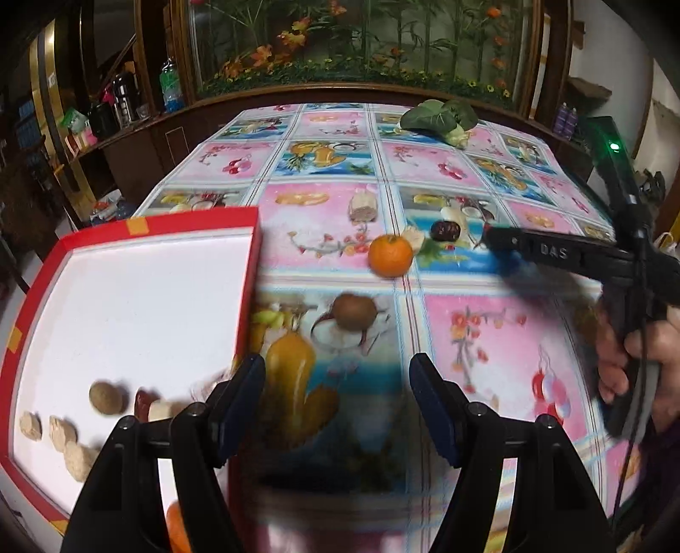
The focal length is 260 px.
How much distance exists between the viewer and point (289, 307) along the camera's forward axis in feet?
0.565

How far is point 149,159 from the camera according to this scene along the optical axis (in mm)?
1004

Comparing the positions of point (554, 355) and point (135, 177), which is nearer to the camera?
point (554, 355)

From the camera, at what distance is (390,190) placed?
264 mm

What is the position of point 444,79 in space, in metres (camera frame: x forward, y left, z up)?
(0.926, -0.541, 1.048)

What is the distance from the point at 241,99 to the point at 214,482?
138.7 centimetres

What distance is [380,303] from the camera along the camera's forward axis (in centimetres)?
17.4

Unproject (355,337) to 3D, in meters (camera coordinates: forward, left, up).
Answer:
(0.158, -0.011, -0.031)

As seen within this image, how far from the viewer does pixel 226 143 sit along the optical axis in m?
0.365

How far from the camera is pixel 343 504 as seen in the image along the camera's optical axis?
0.315 feet

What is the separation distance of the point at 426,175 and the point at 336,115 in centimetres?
27.4

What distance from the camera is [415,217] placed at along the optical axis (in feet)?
0.777

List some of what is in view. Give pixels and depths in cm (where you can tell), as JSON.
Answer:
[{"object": "kiwi", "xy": [106, 398]}, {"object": "red tray", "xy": [247, 272], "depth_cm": 15.5}, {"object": "orange", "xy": [179, 528]}]

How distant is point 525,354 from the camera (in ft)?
0.475

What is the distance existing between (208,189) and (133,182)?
1414 millimetres

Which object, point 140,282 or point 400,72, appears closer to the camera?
point 140,282

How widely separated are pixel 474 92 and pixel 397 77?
41.6 centimetres

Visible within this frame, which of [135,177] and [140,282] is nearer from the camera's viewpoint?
[140,282]
